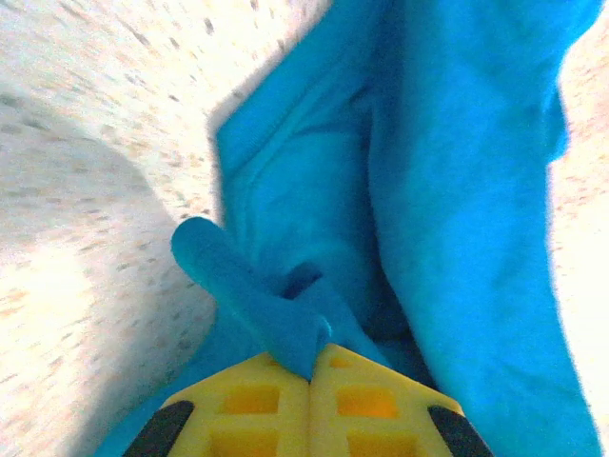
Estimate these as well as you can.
Depth estimate for the spot at (x=283, y=351), please.
A. 2 inches
B. 3 inches
-> B
Give me the range from the camera to the spot at (x=200, y=291).
A. 6 inches
B. 3 inches
-> A
How far into the scene is the spot at (x=426, y=205), counting from the camera?
A. 5 inches
B. 8 inches
C. 3 inches
D. 2 inches
-> A
At what distance from the camera does the spot at (x=355, y=309) appear?
A. 13 inches
B. 7 inches
C. 25 inches
-> B
Report the depth value at the spot at (x=107, y=115).
A. 9 inches
B. 5 inches
-> B
Find the depth of the spot at (x=150, y=372).
A. 4 inches
B. 9 inches
C. 6 inches
D. 2 inches
-> C
The spot at (x=531, y=371) — depth?
A. 3 inches
B. 27 inches
C. 6 inches
D. 12 inches
-> C
What distance separates the spot at (x=355, y=309) from the spot at (x=150, y=372)? Round it.
-> 3 inches.
